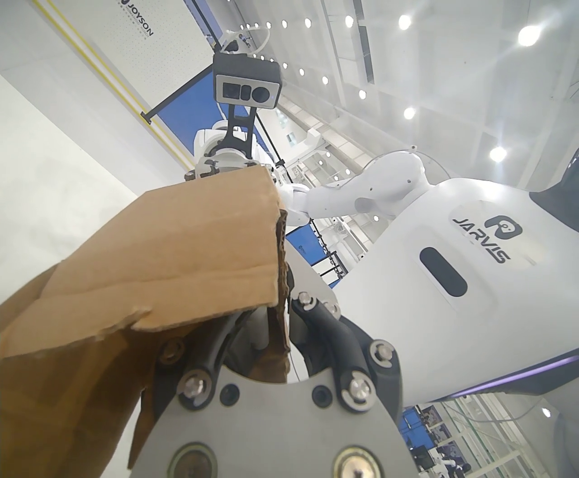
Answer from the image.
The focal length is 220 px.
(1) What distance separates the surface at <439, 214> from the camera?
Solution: 27.3cm.
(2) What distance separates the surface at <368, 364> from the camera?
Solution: 6.7cm.
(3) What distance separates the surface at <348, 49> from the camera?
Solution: 453.9cm.
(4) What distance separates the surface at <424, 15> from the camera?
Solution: 311.3cm.
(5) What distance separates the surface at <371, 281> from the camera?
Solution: 33.9cm.
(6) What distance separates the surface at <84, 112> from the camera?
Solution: 152.1cm.
